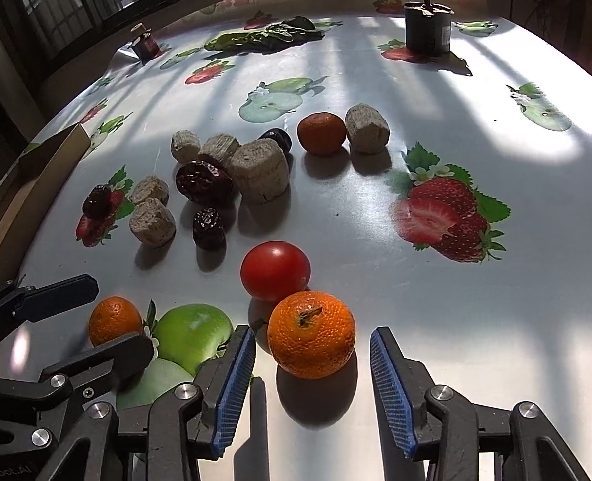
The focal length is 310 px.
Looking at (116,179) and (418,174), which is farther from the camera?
(116,179)

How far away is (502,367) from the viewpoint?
10.1cm

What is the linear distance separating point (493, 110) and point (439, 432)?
254 millimetres

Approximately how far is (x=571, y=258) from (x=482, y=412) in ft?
0.398

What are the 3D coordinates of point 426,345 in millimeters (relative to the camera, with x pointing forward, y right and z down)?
(116, 55, 45)

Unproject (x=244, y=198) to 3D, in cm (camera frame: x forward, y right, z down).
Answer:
(18.8, -3.2, -2.6)

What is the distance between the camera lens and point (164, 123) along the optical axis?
292 millimetres

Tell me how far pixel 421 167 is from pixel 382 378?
136 mm

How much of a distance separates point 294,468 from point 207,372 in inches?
2.33

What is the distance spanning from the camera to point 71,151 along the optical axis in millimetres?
299

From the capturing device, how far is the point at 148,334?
5.85 inches

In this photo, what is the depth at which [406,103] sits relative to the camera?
0.225 m

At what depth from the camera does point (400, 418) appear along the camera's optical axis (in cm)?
7.0

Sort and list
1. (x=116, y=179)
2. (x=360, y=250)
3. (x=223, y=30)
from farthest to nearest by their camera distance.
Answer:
(x=223, y=30) → (x=116, y=179) → (x=360, y=250)

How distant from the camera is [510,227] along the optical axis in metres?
0.138

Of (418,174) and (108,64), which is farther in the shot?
(108,64)

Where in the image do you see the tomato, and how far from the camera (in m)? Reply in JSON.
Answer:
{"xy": [274, 271], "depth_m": 0.127}

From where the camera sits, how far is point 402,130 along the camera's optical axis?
7.98 inches
